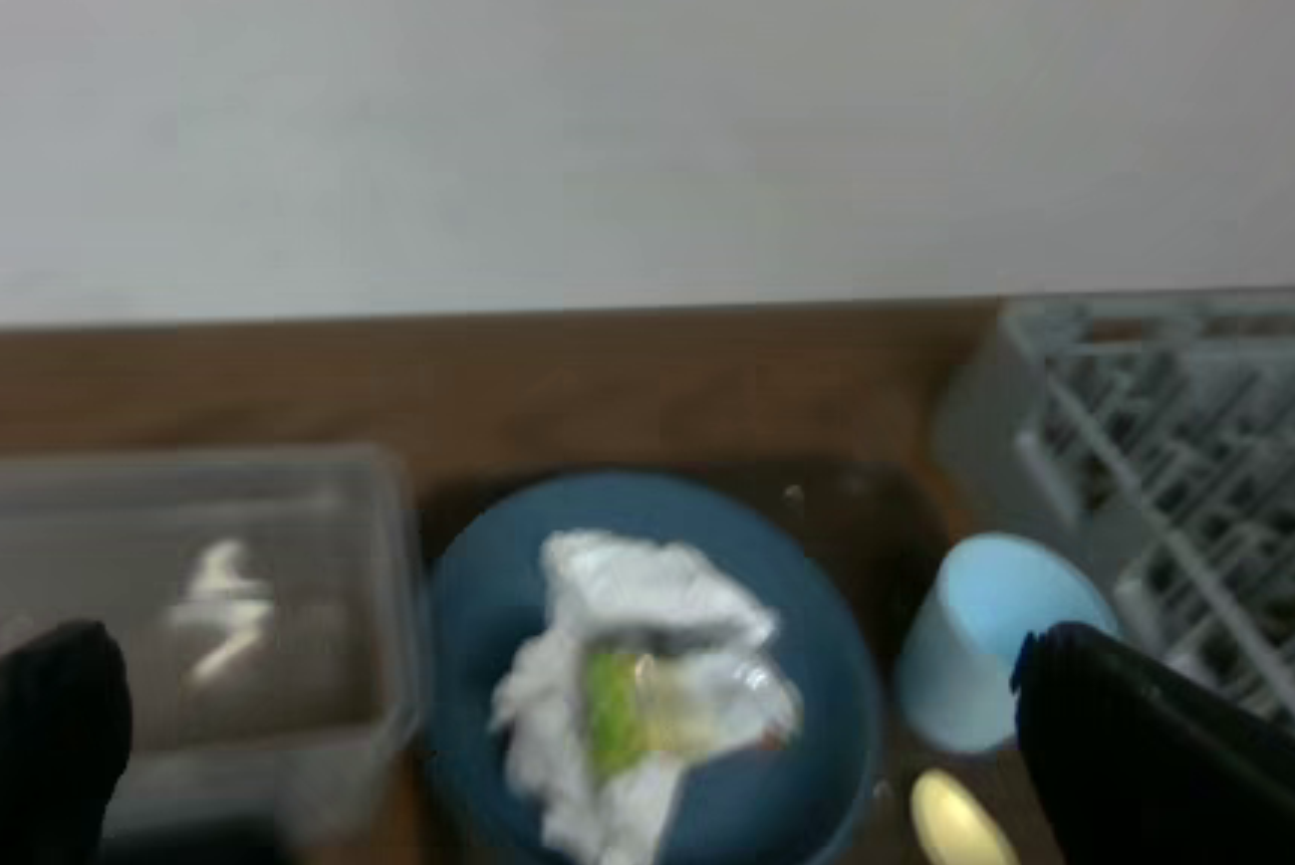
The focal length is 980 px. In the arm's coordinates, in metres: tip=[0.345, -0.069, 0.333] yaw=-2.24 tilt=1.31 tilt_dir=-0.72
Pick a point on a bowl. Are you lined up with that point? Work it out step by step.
Bowl: pixel (775, 806)
Where the gripper would land if lowered vertically: below the picture
Error right in the picture: about 0.148 m
Error up in the picture: about 0.131 m
Picture right, in the arm's axes = (cos(yaw), sin(yaw)) = (cos(-2.24), sin(-2.24)) = (-0.620, -0.784)
Picture up, in the arm's axes = (-sin(yaw), cos(yaw)) = (0.784, -0.620)
Move = error right * picture right + error up * picture up = 0.148 * (-0.620, -0.784) + 0.131 * (0.784, -0.620) = (0.011, -0.197) m
Goal = tip + move = (0.345, -0.069) + (0.011, -0.197) = (0.356, -0.266) m
Length of the move = sqrt(0.011^2 + (-0.197)^2) = 0.197 m
Lined up (within 0.02 m)? 0.197 >= 0.02, so no
